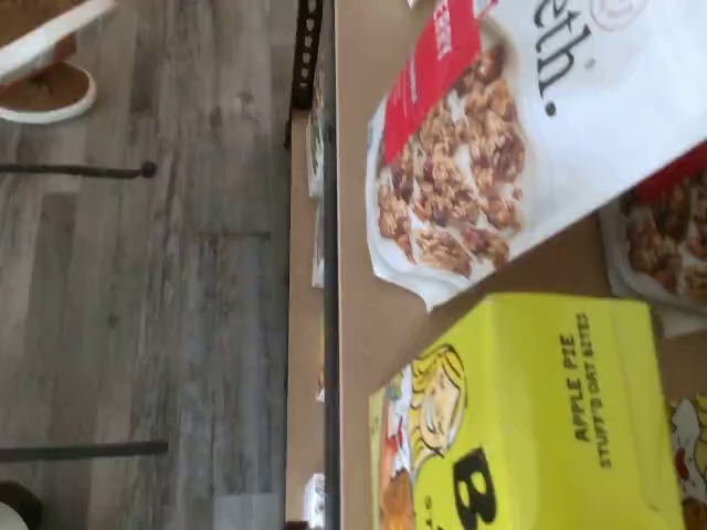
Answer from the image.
foreground pick, point (52, 324) vs point (257, 97)	Point (52, 324).
direct distance point (35, 107)–point (52, 324)	37.8 centimetres.
point (386, 80) depth value	39.8 centimetres.
range to point (210, 279)	109.1 centimetres.
point (170, 211) distance from lens	112.6 centimetres.
measured depth of point (35, 107)	112.7 centimetres.
distance camera to point (400, 214)	30.6 centimetres.
